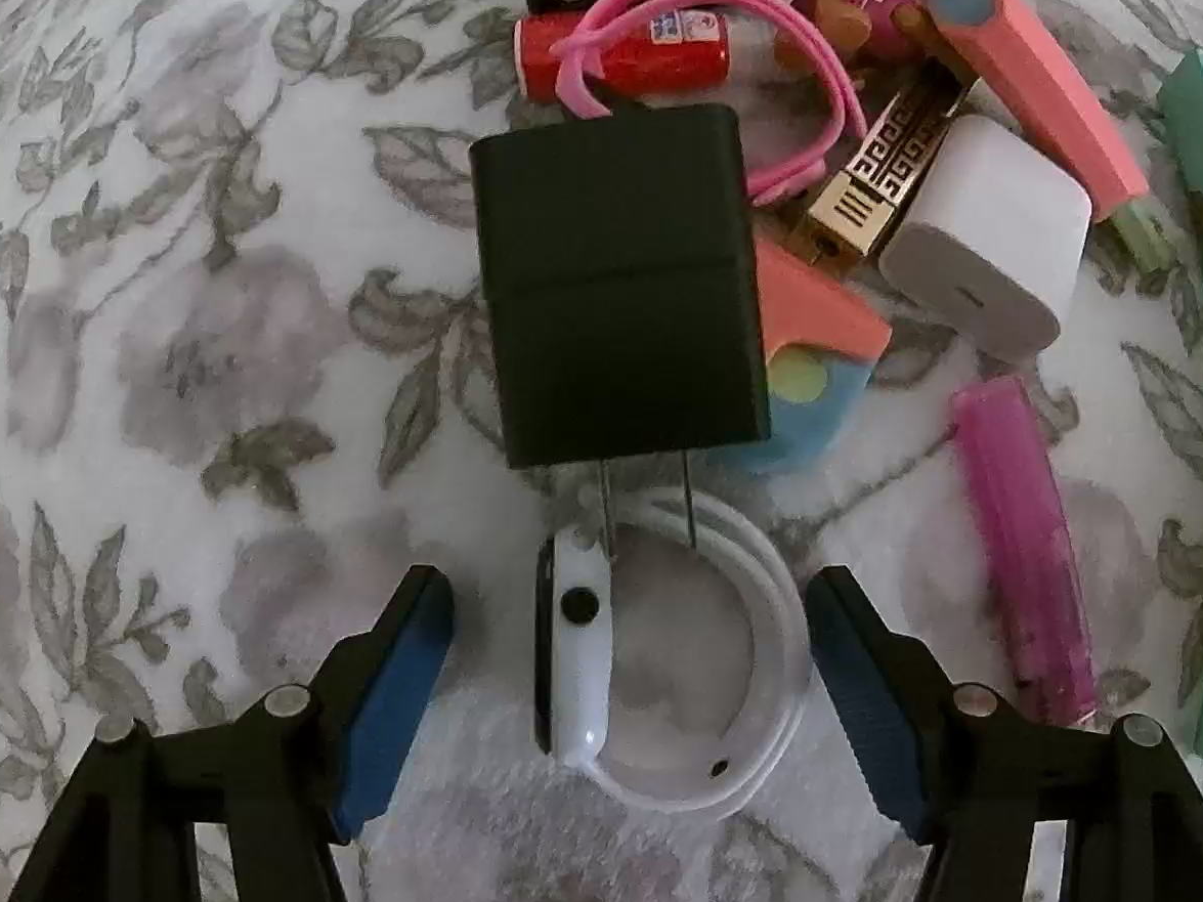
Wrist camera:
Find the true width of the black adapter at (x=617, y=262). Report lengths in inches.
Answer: Something like 1.5 inches.
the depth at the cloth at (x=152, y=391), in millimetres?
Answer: Depth: 134 millimetres.
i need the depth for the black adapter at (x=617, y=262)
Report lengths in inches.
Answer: Somewhere near 3.4 inches.
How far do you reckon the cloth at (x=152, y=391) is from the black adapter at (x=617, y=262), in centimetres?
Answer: Just about 13.6 centimetres.
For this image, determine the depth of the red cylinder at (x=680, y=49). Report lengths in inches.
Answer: 5.3 inches from the camera.
